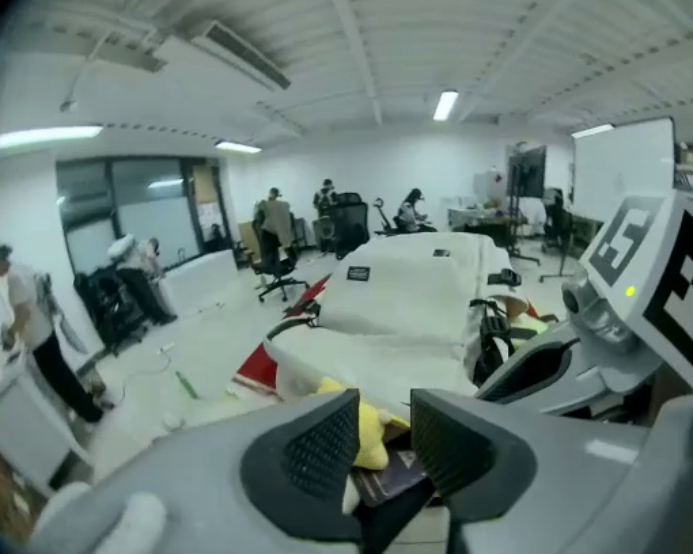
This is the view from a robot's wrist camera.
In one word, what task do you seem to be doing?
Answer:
Packing
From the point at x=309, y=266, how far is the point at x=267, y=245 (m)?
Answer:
1.5 m
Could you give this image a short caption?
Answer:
A robot gripper reaches toward items beside a bag in a busy white workspace.
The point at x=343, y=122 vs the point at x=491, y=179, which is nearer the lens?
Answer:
the point at x=491, y=179
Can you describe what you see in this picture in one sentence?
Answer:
A pale backpack lies in front of my gripper with a yellow plush-looking item and a dark flat object near the jaws, while several people work in a white room behind it.
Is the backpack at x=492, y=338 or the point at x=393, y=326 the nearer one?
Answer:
the backpack at x=492, y=338
